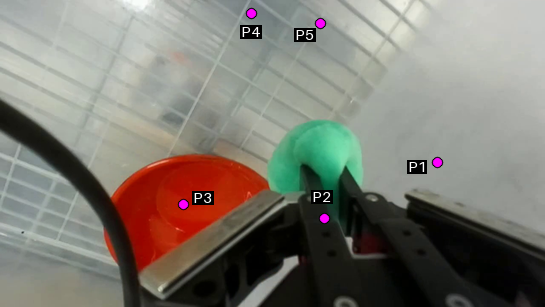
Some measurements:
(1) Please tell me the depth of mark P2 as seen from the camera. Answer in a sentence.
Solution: Looking through the camera, mark P2 is about 11.2 centimeters away.
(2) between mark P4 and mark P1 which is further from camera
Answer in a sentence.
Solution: When mark P4 and mark P1 are compared by camera distance, the farther is mark P1.
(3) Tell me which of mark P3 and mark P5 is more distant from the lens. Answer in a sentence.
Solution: In this photo, of mark P3 and mark P5, the more distant one is mark P3.
